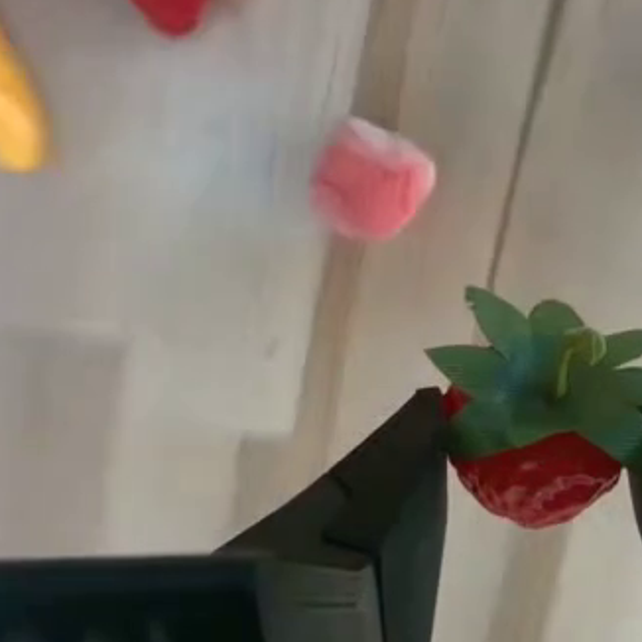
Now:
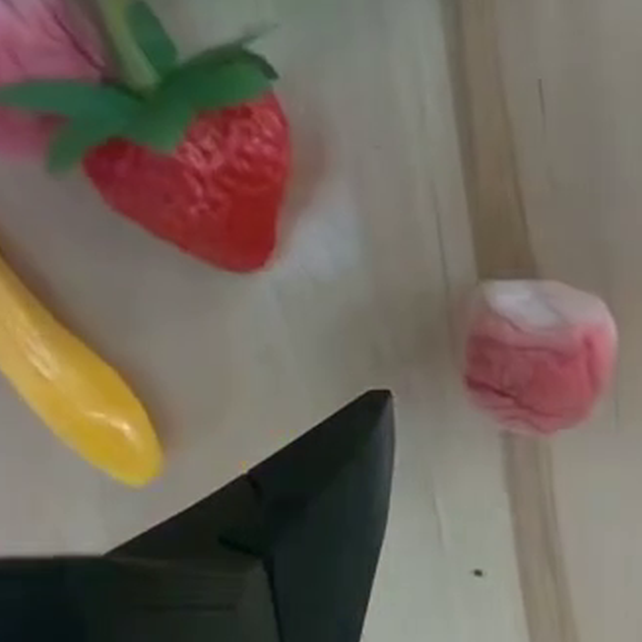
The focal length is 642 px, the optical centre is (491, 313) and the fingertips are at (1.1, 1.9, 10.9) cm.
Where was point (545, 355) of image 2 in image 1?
[375, 169]
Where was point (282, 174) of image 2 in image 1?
out of view
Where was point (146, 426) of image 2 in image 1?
[39, 123]
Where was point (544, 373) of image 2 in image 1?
[370, 181]
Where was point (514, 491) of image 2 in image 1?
[327, 272]
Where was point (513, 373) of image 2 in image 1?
[348, 175]
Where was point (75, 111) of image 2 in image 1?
out of view
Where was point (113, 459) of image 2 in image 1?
[2, 138]
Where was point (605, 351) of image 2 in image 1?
[421, 183]
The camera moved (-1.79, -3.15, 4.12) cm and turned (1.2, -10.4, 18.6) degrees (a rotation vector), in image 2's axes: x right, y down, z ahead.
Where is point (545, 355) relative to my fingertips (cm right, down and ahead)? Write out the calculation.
Match in image 1: (375, 169)
Lens distortion: small
Without the rotation = (375, 169) rotated by (-1.2, 10.4, -18.6) degrees = (454, 211)
Disparity in y = 211 − 355 = -144 px
Pixels from centre = 211 − 313 = -102 px
Depth = (focal length × move down − pixels from centre × move ahead) ÷ disparity = (642 × (-3.15) − (-102) × 4.12) ÷ (-144) = (-2022.3 − (-420.24)) ÷ (-144) = -1602.06 ÷ (-144) = 11.1 cm
Right of the camera = (x − centre x) × depth ÷ focal length = (545 − 491) × 11.1 ÷ 642 = 0.9 cm
Down from the camera = (y − centre y) × depth ÷ focal length = (355 − 313) × 11.1 ÷ 642 = 0.7 cm
Offset = (right, down, depth) − fingertips = (0.9, 0.7, 11.1) − (1.1, 1.9, 10.9) = (-0.2, -1.2, 0.2) cm
Between the fingers? maybe
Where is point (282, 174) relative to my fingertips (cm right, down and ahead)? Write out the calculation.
Match in image 1: out of view, so can't triangulate
Depth by eye ≈ 10.8 cm
Right of the camera = (x − centre x) × depth ÷ focal length = (282 − 491) × 10.8 ÷ 642 = -3.5 cm
Down from the camera = (y − centre y) × depth ÷ focal length = (174 − 313) × 10.8 ÷ 642 = -2.3 cm
Offset = (right, down, depth) − fingertips = (-3.5, -2.3, 10.8) − (1.1, 1.9, 10.9) = (-4.6, -4.2, -0.1) cm
Between the fingers? no
